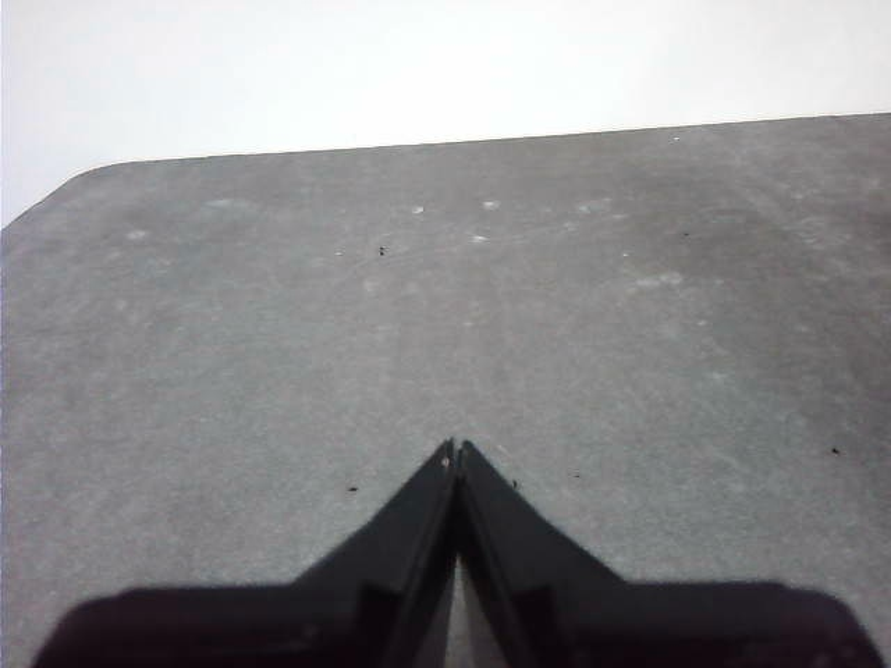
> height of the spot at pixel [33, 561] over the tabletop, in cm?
0.0
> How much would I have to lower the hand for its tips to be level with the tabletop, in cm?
10.7
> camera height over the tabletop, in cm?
20.2
